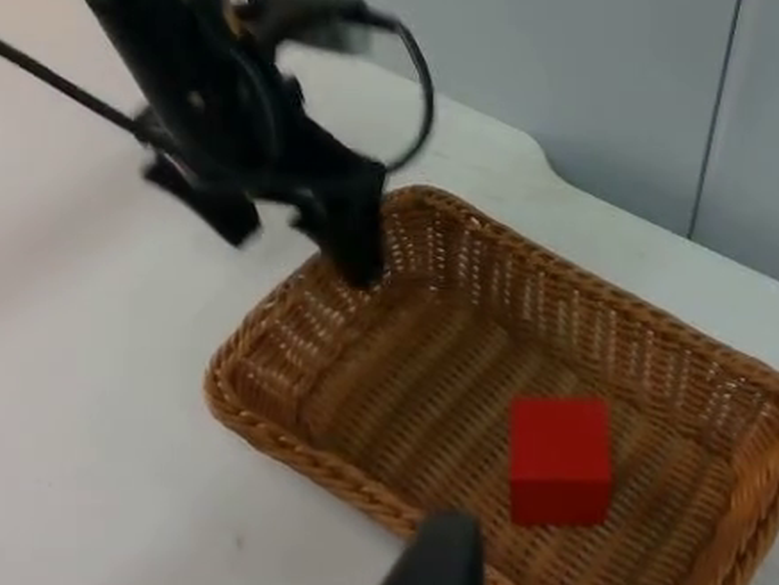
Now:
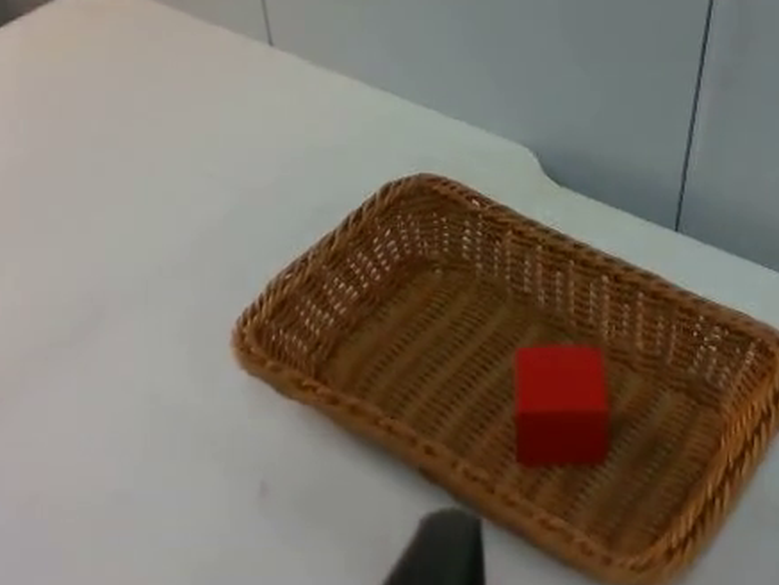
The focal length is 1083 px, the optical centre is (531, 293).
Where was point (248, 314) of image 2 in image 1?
[223, 353]
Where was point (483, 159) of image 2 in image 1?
[485, 153]
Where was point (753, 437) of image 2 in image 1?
[768, 515]
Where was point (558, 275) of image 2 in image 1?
[562, 304]
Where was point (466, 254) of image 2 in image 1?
[462, 272]
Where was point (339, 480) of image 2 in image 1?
[320, 535]
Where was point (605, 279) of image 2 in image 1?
[612, 314]
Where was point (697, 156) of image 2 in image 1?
[716, 161]
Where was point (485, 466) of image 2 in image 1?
hidden
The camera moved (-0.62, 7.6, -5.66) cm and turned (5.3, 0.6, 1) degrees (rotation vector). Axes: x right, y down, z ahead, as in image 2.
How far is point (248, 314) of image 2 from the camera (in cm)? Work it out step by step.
In image 1: (223, 353)
Lens distortion: small
With the camera's turn undone = (223, 353) rotated by (-5.3, -0.6, -1) degrees = (210, 460)
Shift in y = 460 - 314 = 146 px
Pixels from centre = 460 - 293 = 167 px
Depth = (focal length * move down - pixels from centre * move ahead) / shift = (1083 * 7.6 - 167 * (-5.66)) / 146 = (8230.8 - (-945.22)) / 146 = 9176.02 / 146 = 62.8 cm
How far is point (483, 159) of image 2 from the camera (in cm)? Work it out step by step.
In image 1: (485, 153)
Lens distortion: small
With the camera's turn undone = (485, 153) rotated by (-5.3, -0.6, -1) degrees = (472, 255)
Shift in y = 255 - 159 = 96 px
Pixels from centre = 255 - 293 = -38 px
Depth = (focal length * move down - pixels from centre * move ahead) / shift = (1083 * 7.6 - (-38) * (-5.66)) / 96 = (8230.8 - 215.08) / 96 = 8015.72 / 96 = 83.5 cm
